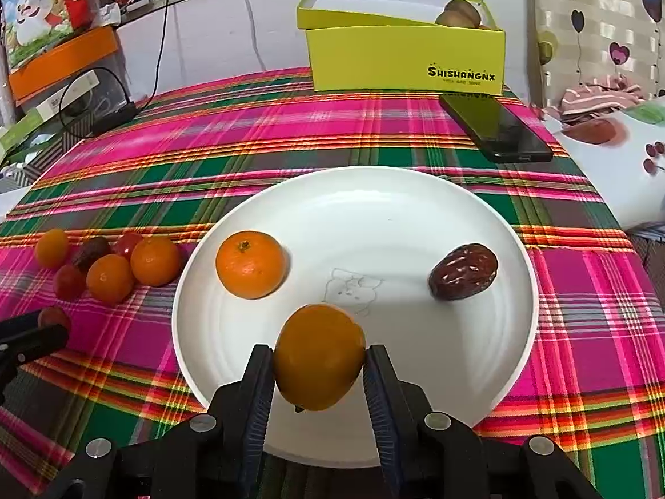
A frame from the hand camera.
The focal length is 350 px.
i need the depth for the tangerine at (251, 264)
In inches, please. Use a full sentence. The distance between the lens and the tangerine at (251, 264) is 7.4 inches.
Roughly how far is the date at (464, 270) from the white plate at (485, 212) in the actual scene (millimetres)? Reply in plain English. Straight-line distance, the date at (464, 270) to the white plate at (485, 212): 48 millimetres.
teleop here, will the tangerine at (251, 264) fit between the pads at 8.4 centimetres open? yes
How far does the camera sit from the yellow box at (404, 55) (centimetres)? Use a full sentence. Looking through the camera, the yellow box at (404, 55) is about 39.1 centimetres away.
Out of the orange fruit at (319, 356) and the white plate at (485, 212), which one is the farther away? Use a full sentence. Measured from the camera, the farther of the orange fruit at (319, 356) and the white plate at (485, 212) is the white plate.
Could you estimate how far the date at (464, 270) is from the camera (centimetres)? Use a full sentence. The z-distance from the camera to the date at (464, 270) is 17.0 centimetres.
